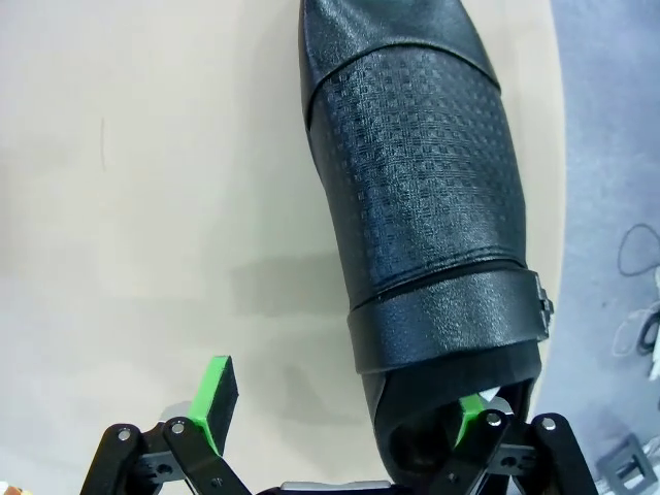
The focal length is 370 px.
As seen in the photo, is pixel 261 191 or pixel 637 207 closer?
pixel 261 191

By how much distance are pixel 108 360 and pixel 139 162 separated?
0.14 m

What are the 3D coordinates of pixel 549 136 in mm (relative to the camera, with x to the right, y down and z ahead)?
(115, -62, 167)

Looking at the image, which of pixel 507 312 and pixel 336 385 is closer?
pixel 507 312

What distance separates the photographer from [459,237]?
0.11m

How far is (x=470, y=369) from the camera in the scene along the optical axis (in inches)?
3.91

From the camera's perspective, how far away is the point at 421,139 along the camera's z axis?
0.384 feet

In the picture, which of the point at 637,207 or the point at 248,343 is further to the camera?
the point at 637,207

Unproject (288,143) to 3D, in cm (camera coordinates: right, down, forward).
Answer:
(-1.9, -5.1, 16.8)

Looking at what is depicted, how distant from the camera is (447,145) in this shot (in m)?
0.12

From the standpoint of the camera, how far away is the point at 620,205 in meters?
1.11

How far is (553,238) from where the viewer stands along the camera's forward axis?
0.620 ft

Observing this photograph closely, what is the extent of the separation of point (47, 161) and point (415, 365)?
20.7 centimetres

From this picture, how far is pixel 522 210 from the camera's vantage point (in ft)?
0.42

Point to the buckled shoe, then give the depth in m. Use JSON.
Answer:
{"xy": [423, 197], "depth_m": 0.115}

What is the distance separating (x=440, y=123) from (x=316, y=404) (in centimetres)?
18.5

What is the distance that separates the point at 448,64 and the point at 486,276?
77 mm

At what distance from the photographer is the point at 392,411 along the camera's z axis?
0.370 ft
